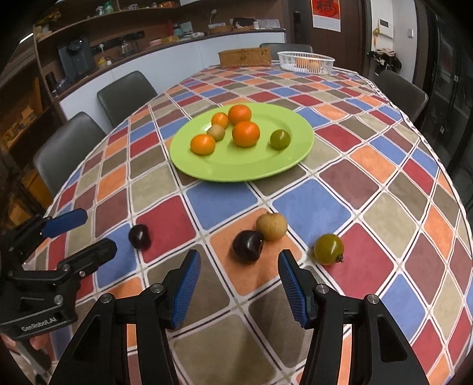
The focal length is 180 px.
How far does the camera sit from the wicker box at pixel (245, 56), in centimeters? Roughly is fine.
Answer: About 67cm
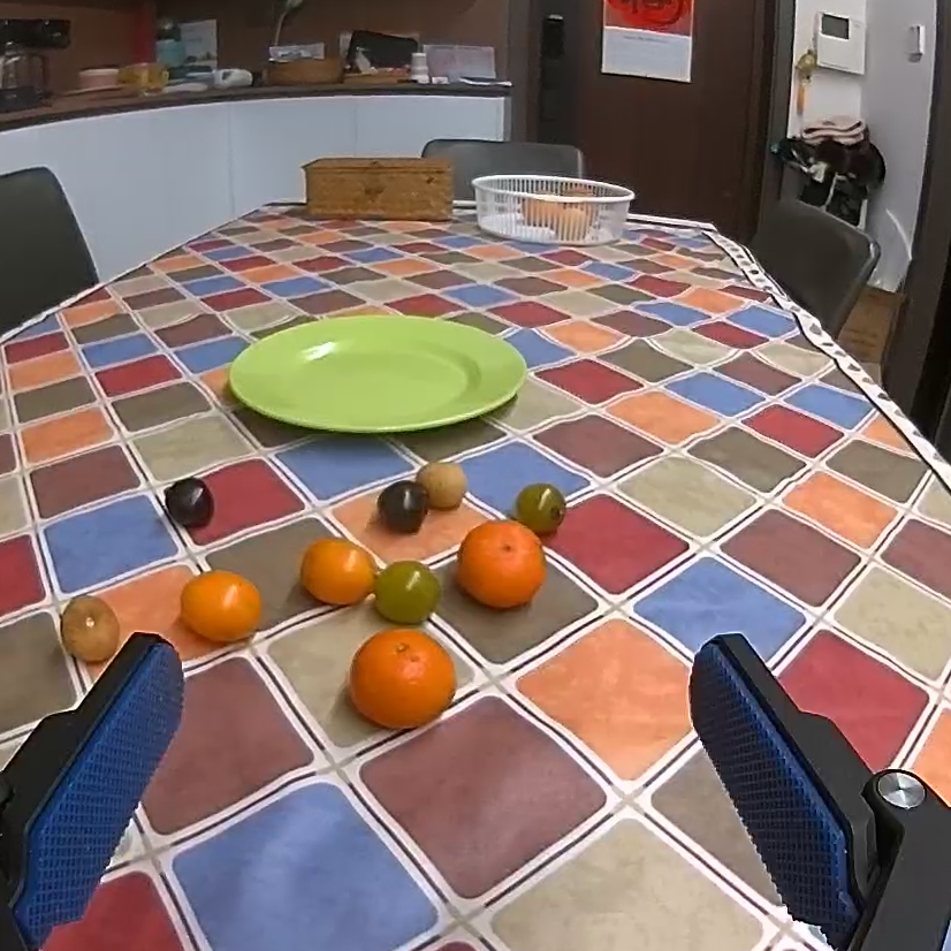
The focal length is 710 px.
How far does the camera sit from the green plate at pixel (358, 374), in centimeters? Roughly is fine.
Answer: About 55cm
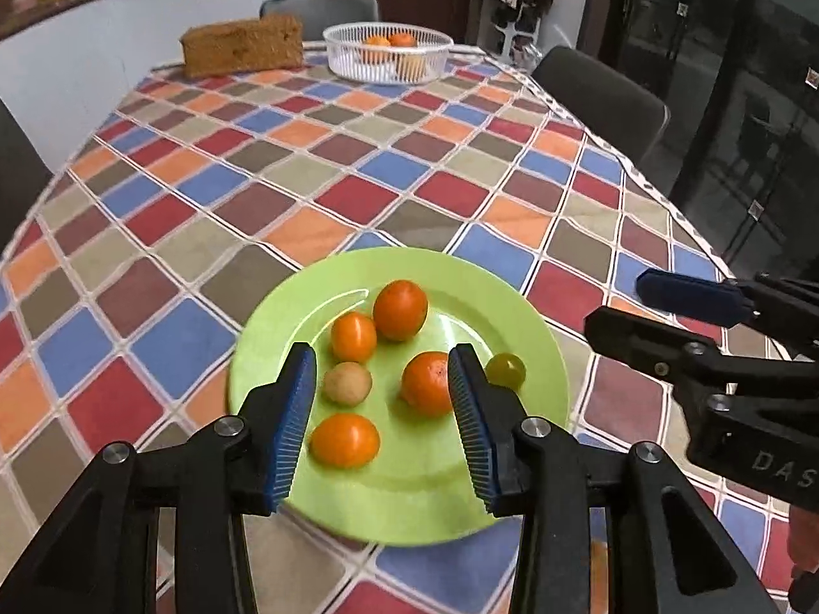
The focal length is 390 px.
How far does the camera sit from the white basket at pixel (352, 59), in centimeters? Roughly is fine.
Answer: About 67cm
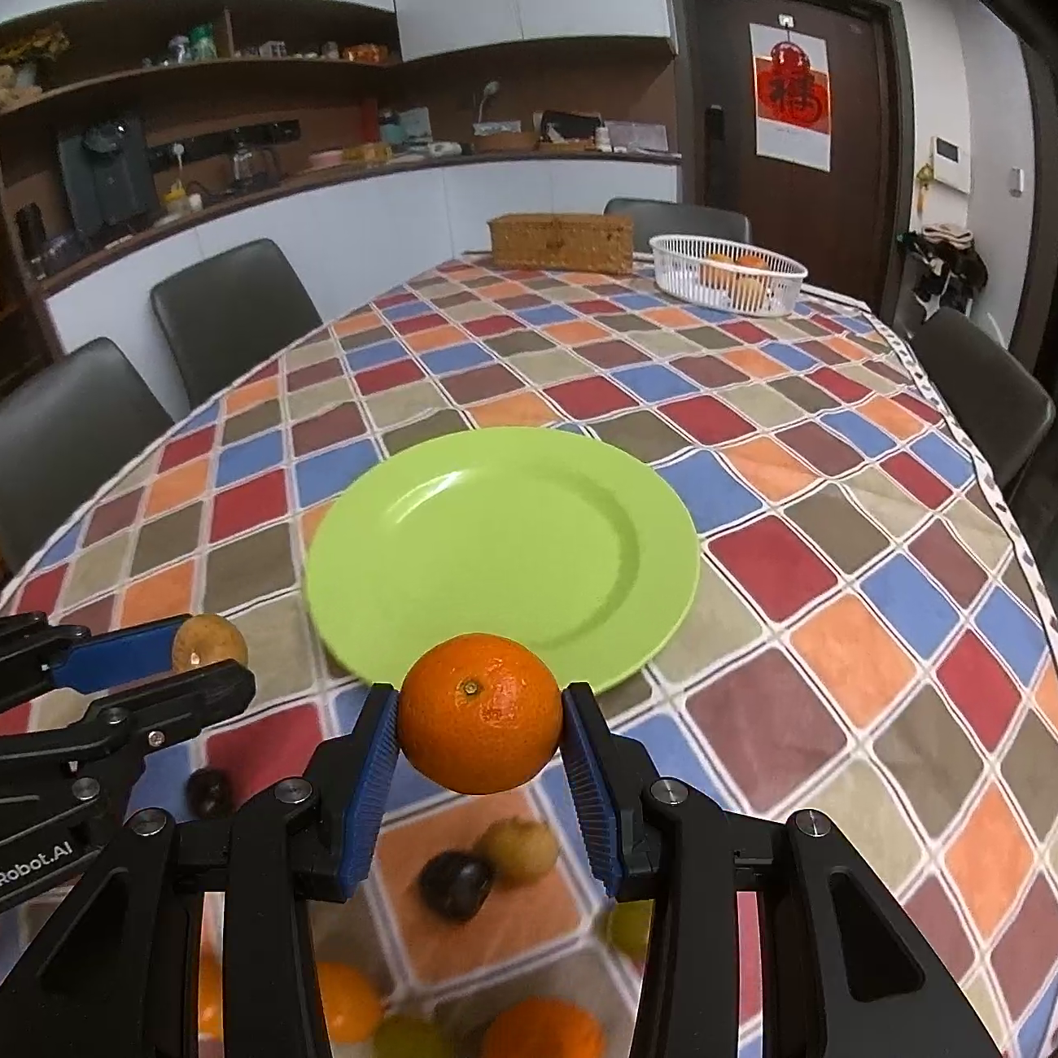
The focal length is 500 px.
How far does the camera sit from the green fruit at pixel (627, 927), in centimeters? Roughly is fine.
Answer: About 13cm
